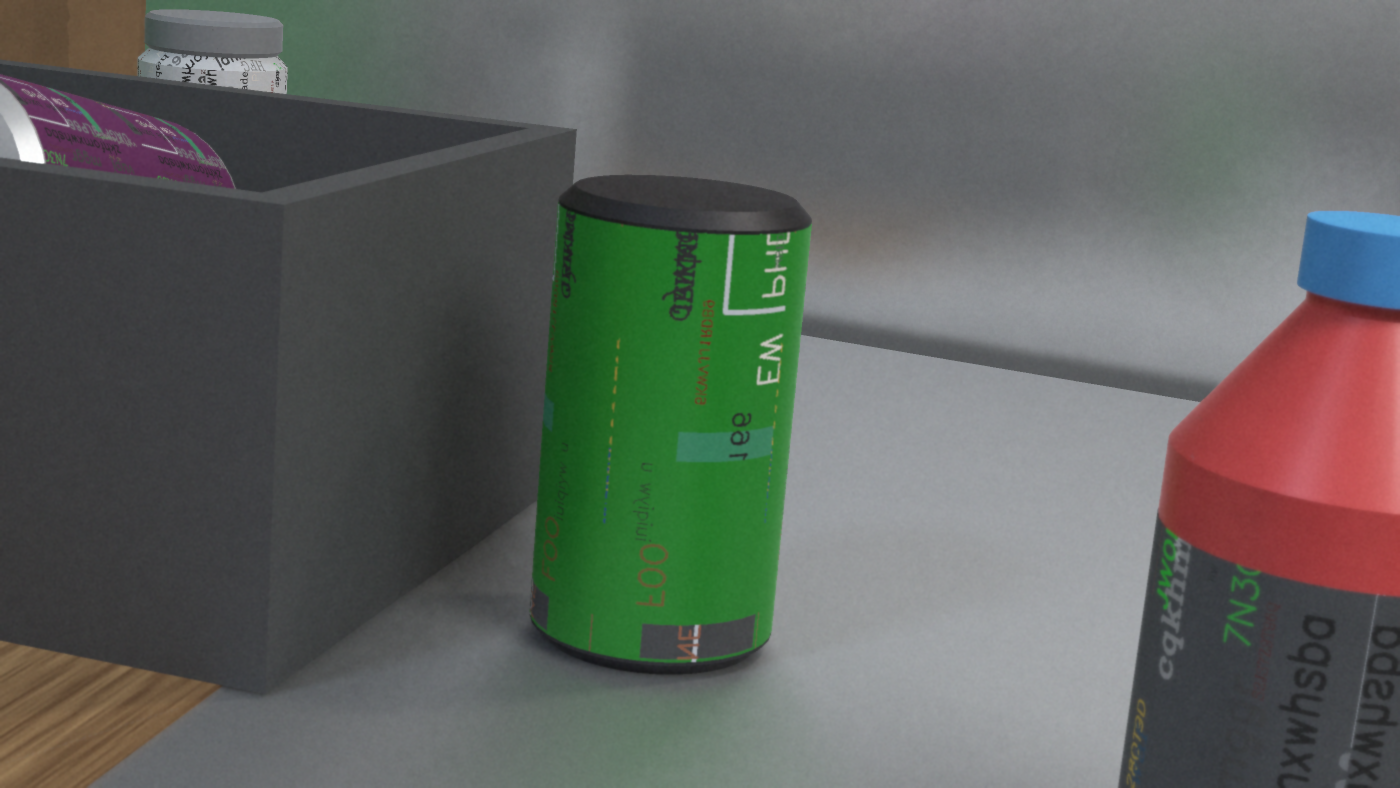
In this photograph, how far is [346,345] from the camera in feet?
1.718

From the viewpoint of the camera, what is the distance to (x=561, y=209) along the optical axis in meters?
0.535

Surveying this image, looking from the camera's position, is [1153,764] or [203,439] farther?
[203,439]

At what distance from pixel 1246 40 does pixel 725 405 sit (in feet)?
1.516

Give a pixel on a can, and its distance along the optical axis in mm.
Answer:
(667, 420), 524 mm

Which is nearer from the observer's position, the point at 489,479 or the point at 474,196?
the point at 474,196

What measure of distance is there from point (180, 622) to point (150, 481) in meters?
0.036

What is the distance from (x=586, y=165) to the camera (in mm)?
1029

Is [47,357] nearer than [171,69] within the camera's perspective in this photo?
Yes

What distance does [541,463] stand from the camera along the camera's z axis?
1.818 feet

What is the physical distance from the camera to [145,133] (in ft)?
2.003

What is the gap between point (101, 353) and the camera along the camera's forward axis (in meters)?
0.501

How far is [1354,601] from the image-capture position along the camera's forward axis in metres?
0.369

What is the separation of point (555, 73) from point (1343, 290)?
0.688m

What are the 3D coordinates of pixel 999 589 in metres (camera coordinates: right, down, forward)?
(0.091, 0.059, 0.636)

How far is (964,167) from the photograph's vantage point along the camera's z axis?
0.956 meters

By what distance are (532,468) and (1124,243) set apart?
0.367 metres

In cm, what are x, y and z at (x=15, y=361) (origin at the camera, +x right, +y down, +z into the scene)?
(-16.6, -0.8, 50.8)
